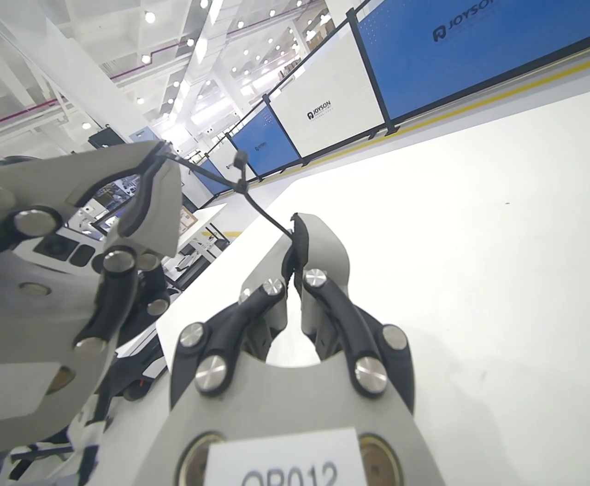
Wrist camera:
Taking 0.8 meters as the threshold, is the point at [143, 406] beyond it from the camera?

yes

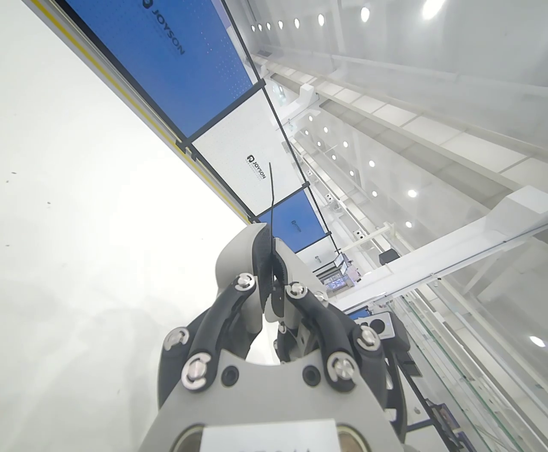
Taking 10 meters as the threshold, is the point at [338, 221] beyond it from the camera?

no

